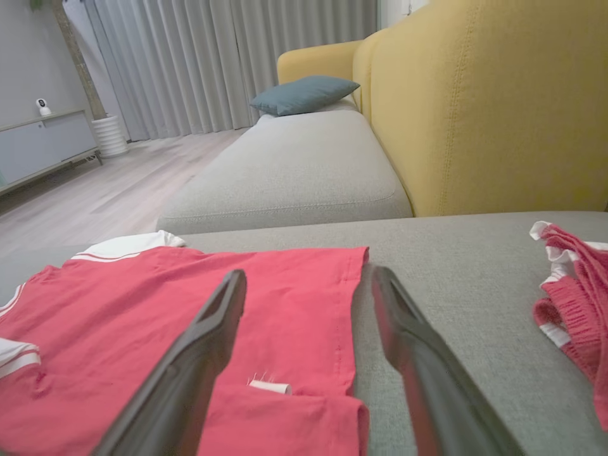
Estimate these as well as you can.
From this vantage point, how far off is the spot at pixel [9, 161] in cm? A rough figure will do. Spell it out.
Two hundred seven centimetres.

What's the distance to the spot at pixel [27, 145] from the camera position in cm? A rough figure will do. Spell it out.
Two hundred twenty-two centimetres.

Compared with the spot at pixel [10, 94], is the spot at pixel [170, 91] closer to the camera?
No.

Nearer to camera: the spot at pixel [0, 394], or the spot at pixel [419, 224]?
The spot at pixel [0, 394].

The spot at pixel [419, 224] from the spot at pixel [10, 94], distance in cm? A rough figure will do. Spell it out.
Three hundred thirty-six centimetres.

